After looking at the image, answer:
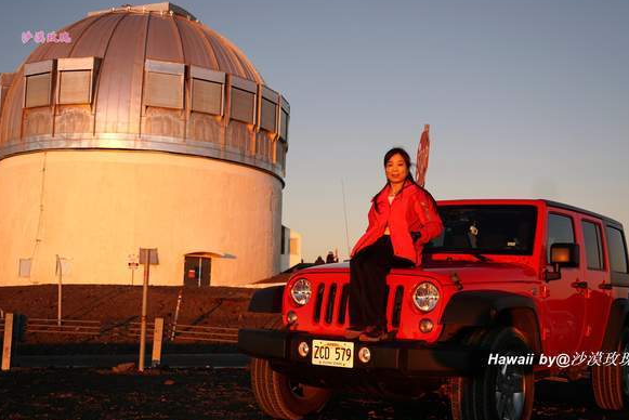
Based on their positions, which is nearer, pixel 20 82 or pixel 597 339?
pixel 597 339

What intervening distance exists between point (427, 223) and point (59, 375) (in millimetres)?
7423

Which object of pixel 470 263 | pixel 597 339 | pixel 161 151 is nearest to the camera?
pixel 470 263

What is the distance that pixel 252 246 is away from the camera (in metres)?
35.9

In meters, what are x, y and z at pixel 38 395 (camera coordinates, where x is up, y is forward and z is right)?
(-2.22, 8.64, -3.30)

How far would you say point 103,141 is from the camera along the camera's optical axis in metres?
33.0

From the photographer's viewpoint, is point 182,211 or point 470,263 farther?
point 182,211

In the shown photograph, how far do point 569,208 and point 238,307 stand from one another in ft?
67.5

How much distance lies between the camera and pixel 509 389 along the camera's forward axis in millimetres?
6149

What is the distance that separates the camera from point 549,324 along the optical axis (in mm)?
6888

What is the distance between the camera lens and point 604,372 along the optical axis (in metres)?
8.40

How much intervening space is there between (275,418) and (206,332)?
16.3 meters

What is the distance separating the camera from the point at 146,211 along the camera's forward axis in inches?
1299

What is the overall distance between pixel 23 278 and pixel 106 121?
8273mm

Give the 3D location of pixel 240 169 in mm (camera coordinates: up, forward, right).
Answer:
(2008, 35733, -3642)

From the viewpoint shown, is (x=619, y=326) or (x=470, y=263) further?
(x=619, y=326)

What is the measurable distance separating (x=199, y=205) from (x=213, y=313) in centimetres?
866

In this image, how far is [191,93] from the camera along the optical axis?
33.9 metres

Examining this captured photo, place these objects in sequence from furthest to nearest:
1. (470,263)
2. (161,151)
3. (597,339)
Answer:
(161,151)
(597,339)
(470,263)

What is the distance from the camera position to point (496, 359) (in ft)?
19.0

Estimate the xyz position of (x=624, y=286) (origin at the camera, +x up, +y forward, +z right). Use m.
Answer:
(-0.96, 9.03, 3.91)

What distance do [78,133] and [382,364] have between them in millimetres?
30321

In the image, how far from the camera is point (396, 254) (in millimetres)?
6221
